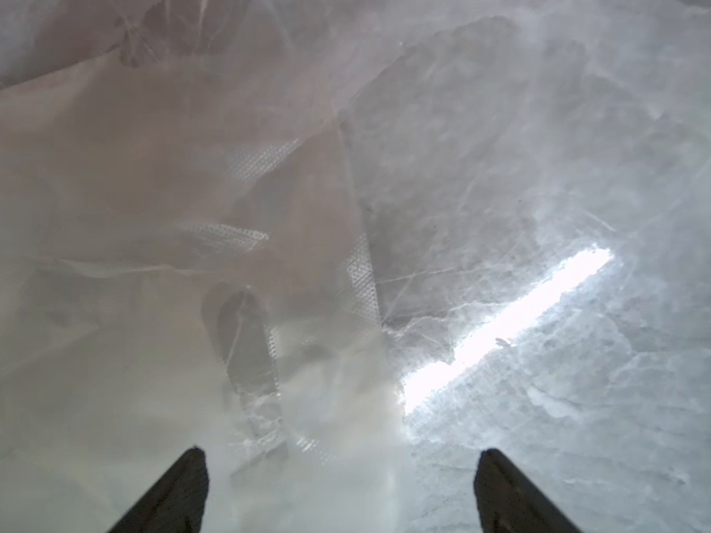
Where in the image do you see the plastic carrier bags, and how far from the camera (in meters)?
(164, 230), 0.158 meters

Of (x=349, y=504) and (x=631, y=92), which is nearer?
(x=631, y=92)

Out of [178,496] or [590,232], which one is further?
[590,232]

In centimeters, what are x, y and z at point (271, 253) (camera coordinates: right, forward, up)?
(-3.7, 15.6, 0.5)

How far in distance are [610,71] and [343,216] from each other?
110mm

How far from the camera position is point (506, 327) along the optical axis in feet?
0.503

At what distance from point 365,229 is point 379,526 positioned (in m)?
0.135

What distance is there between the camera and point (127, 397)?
0.173m

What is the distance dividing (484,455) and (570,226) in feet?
0.309

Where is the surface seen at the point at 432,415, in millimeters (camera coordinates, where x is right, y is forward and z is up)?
(34, 162, -63)

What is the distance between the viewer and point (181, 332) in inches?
6.51

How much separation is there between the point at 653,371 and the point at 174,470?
0.587 ft

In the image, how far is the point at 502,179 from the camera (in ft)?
0.473

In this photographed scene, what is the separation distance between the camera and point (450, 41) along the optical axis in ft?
0.452

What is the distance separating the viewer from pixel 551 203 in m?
0.144

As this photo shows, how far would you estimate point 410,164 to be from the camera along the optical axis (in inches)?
5.74

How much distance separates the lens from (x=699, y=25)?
0.430ft
